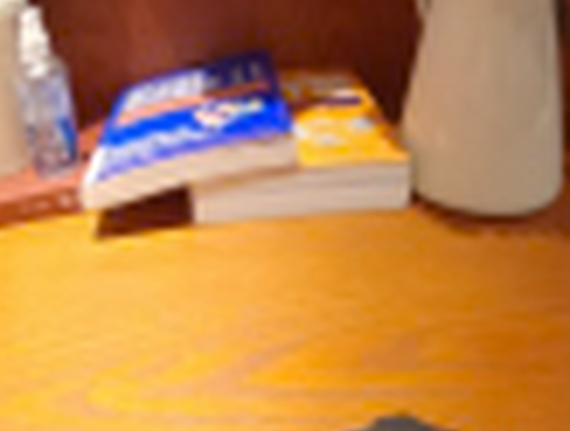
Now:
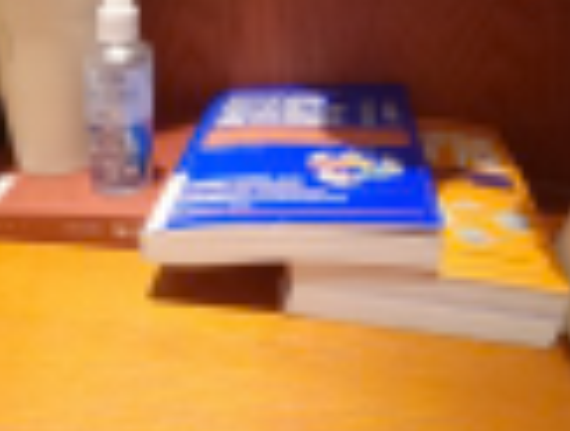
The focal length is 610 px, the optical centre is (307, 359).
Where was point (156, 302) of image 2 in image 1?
[100, 240]
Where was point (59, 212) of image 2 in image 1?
[14, 197]
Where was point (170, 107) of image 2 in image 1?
[87, 107]
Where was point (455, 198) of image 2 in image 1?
[312, 118]
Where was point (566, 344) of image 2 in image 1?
[418, 201]
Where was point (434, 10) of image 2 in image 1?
out of view
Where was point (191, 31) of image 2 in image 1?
[91, 46]
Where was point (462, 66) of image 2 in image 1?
[310, 23]
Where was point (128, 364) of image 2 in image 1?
[87, 281]
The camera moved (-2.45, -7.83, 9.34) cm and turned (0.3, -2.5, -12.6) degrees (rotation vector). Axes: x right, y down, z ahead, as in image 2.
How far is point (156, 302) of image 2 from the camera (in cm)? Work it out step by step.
Match in image 1: (100, 240)
Lens distortion: too large to triangulate
Depth ≈ 32.0 cm
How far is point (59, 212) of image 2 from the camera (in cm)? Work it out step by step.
Match in image 1: (14, 197)
Lens distortion: too large to triangulate
Depth ≈ 33.8 cm
